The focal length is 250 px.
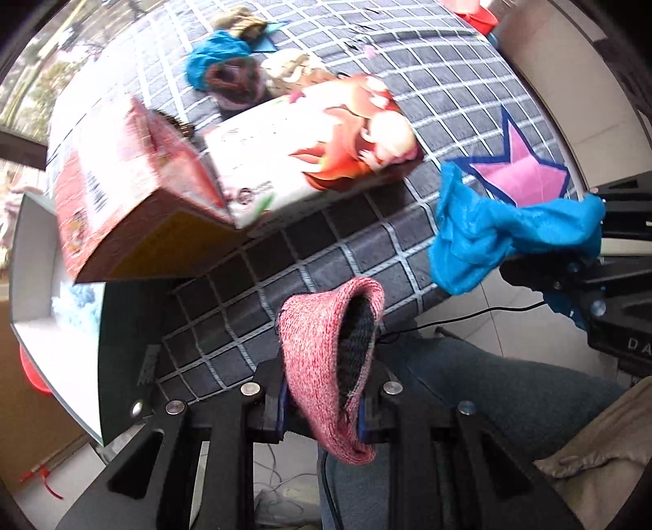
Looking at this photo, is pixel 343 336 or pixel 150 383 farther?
pixel 150 383

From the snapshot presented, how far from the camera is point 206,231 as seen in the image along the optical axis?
145 millimetres

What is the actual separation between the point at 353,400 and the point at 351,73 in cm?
30.5

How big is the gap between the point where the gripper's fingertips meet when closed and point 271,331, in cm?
9.6

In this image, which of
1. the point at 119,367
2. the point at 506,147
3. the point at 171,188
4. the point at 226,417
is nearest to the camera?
the point at 226,417

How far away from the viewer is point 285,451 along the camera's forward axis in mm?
803

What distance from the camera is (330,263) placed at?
21.1cm

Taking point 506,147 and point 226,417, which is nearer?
point 226,417

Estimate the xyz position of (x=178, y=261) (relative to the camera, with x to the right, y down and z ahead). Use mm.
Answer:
(-100, -12, 156)

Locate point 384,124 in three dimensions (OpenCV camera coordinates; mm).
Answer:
(47, -112, 154)

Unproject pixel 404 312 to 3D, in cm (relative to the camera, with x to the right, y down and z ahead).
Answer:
(7.7, 3.1, 21.7)

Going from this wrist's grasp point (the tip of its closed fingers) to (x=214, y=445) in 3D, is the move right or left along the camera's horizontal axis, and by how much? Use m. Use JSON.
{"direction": "left", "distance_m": 0.028}

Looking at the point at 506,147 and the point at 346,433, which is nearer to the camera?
the point at 346,433

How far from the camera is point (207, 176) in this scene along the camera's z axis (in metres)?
0.15

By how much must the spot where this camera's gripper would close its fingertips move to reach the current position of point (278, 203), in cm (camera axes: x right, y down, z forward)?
(-2.8, -8.5, 3.1)

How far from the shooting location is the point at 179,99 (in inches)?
8.55

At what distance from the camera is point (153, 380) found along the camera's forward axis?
220mm

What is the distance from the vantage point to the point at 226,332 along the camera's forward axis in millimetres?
217

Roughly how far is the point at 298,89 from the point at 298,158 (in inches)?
3.87

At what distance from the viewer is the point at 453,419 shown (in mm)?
62

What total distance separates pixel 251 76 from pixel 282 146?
8.4cm

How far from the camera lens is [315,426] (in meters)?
0.07

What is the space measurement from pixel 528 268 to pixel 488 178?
0.17 m

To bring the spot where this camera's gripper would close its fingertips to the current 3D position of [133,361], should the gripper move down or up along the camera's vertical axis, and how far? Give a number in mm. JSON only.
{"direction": "down", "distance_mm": 43}

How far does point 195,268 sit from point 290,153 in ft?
0.41

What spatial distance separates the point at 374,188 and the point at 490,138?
171 mm

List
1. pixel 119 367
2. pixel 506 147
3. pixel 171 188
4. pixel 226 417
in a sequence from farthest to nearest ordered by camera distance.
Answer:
pixel 506 147 > pixel 119 367 > pixel 171 188 > pixel 226 417
